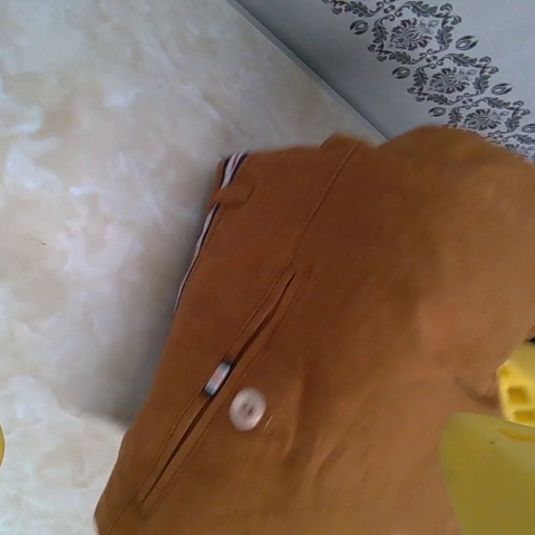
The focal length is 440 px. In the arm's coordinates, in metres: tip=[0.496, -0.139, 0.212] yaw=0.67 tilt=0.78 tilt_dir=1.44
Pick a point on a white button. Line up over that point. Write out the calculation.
White button: at (249, 406)
Where the gripper would land: (25, 345)
Gap right in the picture ≈ 0.068 m
Gap up in the picture ≈ -0.018 m
Picture right, in the arm's axes = (cos(yaw), sin(yaw)) = (cos(0.67), sin(0.67)) = (0.784, 0.621)
Picture up, in the arm's axes = (-sin(yaw), cos(yaw)) = (-0.621, 0.784)
Move = gap right × picture right + gap up × picture up = 0.068 × (0.784, 0.621) + (-0.018) × (-0.621, 0.784) = (0.064, 0.028) m
Target = tip + move = (0.496, -0.139) + (0.064, 0.028) = (0.560, -0.111) m
Length of the move = √(0.064² + 0.028²) = 0.070 m
Lined up already (within 0.02 m)? 0.070 ≥ 0.02, so no
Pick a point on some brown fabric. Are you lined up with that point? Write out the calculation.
Brown fabric: at (372, 279)
Where the gripper would land: (25, 345)
Gap right in the picture ≈ 0.110 m
Gap up in the picture ≈ 0.038 m
Picture right, in the arm's axes = (cos(yaw), sin(yaw)) = (cos(0.67), sin(0.67)) = (0.784, 0.621)
Picture up, in the arm's axes = (-sin(yaw), cos(yaw)) = (-0.621, 0.784)
Move = gap right × picture right + gap up × picture up = 0.110 × (0.784, 0.621) + 0.038 × (-0.621, 0.784) = (0.063, 0.098) m
Target = tip + move = (0.496, -0.139) + (0.063, 0.098) = (0.559, -0.041) m
Length of the move = √(0.063² + 0.098²) = 0.117 m
Lined up (within 0.02 m)? 0.117 ≥ 0.02, so no
